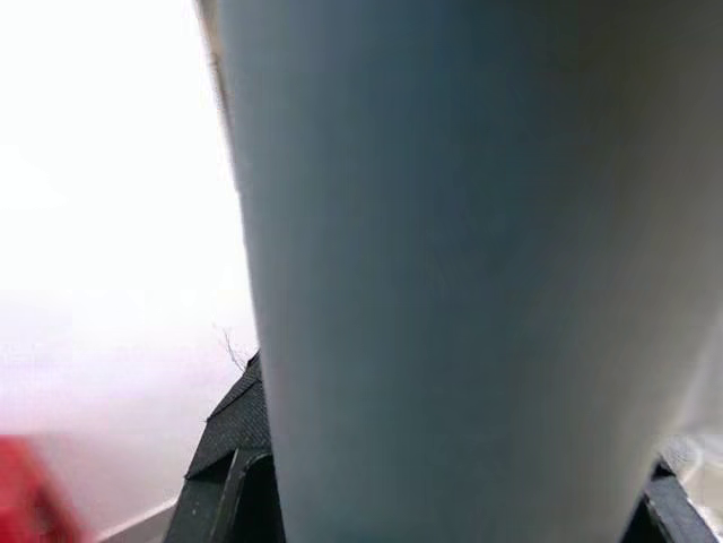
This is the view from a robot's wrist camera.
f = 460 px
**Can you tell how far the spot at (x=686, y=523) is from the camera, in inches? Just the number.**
2.4

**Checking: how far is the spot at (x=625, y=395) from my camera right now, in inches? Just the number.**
1.8

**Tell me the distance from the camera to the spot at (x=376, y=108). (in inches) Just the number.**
1.4

